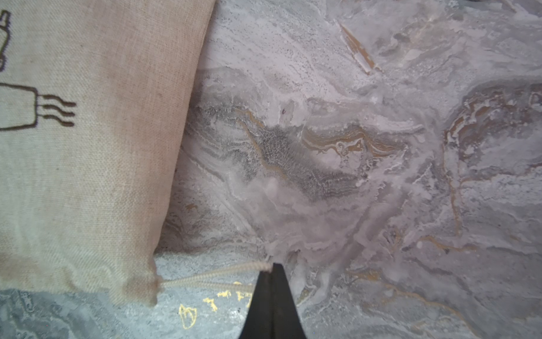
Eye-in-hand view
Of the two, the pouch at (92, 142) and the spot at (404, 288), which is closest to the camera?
The pouch at (92, 142), I think.
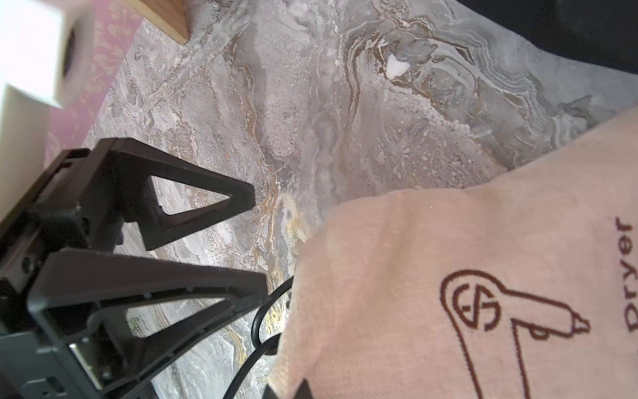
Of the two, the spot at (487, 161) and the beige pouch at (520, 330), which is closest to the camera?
The beige pouch at (520, 330), I think.
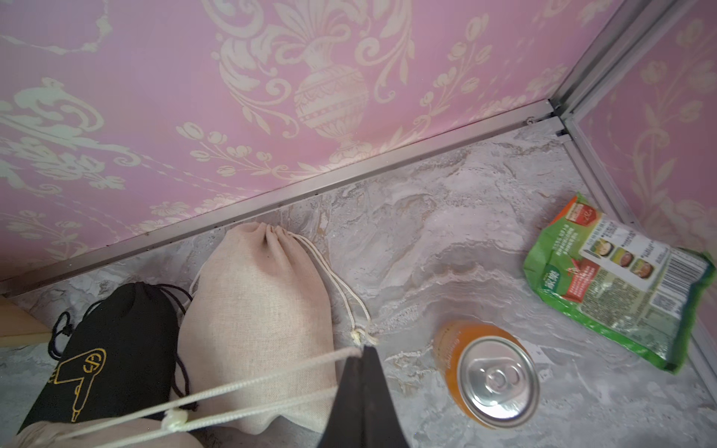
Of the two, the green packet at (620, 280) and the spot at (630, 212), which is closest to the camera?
The green packet at (620, 280), I think.
